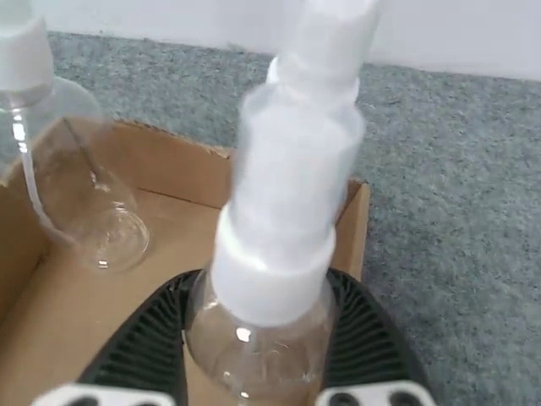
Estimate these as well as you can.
the spot at column 527, row 16 depth from viewpoint: 38.4 centimeters
the spot at column 250, row 359 z-depth: 10.4 centimeters
estimated depth of the spot at column 365, row 303: 10.4 centimeters
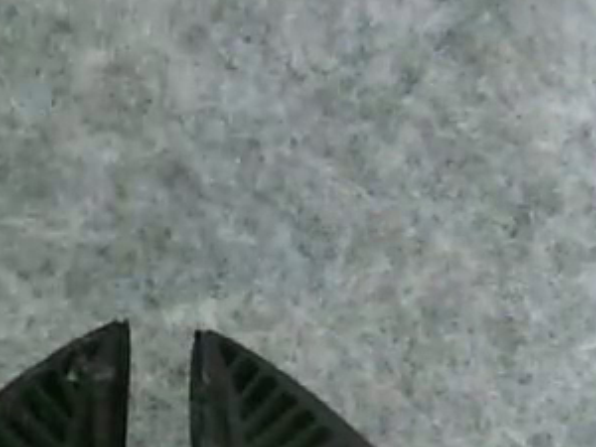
the spot at column 243, row 306 depth from viewpoint: 13.9 centimeters
the spot at column 396, row 106 z-depth: 14.7 centimeters
estimated depth of the spot at column 187, row 366: 13.6 centimeters
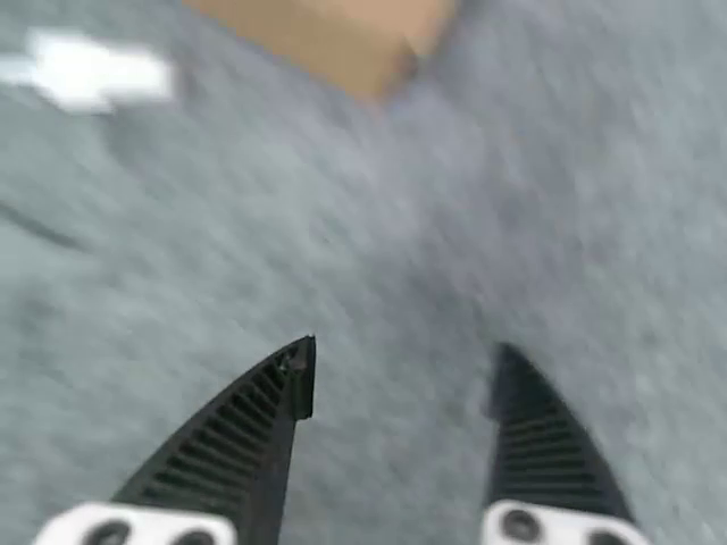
the spot at column 215, row 301 depth from viewpoint: 20.2 centimeters
the spot at column 660, row 484 z-depth: 23.3 centimeters
estimated depth of the spot at column 75, row 367: 19.3 centimeters
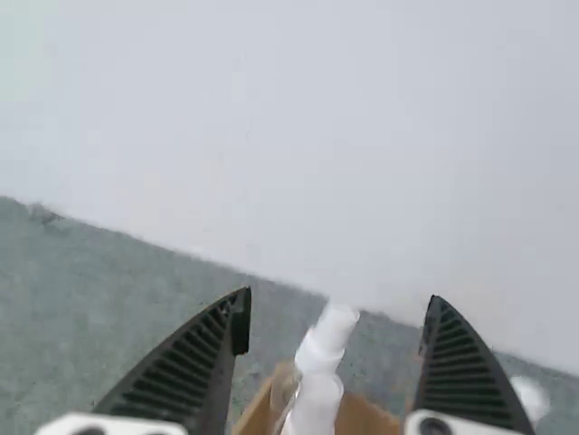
the spot at column 197, row 217 depth from viewpoint: 44.1 centimeters
the spot at column 250, row 275 z-depth: 44.2 centimeters
estimated depth of the spot at column 266, row 161: 38.4 centimeters
